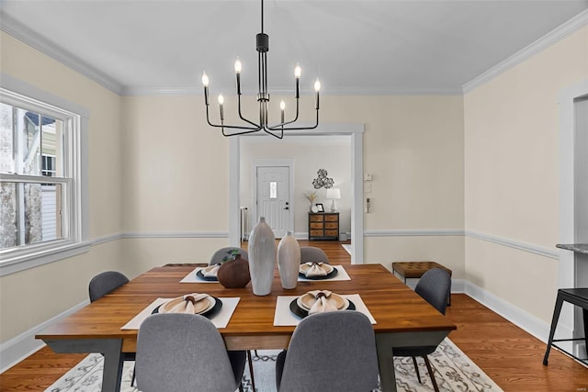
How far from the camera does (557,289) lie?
2615mm

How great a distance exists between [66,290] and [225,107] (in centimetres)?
245

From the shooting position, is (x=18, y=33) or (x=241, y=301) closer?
(x=241, y=301)

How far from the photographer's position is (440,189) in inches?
156

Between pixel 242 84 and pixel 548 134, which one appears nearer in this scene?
pixel 548 134

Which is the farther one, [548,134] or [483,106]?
[483,106]

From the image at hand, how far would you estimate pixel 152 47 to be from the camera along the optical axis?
9.05 feet

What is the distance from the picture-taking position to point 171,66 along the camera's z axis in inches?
125

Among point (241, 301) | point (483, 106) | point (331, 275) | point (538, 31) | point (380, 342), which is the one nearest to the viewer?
point (380, 342)

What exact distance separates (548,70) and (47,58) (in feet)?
13.6

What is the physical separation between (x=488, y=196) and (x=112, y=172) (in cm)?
415

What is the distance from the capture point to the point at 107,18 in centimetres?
231

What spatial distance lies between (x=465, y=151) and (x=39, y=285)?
14.7 feet

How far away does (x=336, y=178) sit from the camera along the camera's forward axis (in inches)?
335

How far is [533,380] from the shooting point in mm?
2154

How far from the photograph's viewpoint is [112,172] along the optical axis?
372cm

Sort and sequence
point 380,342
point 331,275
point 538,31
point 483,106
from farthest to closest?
point 483,106, point 538,31, point 331,275, point 380,342

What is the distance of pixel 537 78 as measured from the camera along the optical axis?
2.78 meters

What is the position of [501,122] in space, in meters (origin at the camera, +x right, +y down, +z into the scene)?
(2.06, -0.73, 3.25)

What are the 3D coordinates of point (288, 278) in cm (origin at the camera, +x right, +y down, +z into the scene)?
(-3, 46, 183)

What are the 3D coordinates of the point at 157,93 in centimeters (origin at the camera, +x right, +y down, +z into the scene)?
(-161, -121, 386)

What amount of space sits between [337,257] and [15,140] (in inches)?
195

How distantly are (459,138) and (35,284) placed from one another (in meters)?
4.50
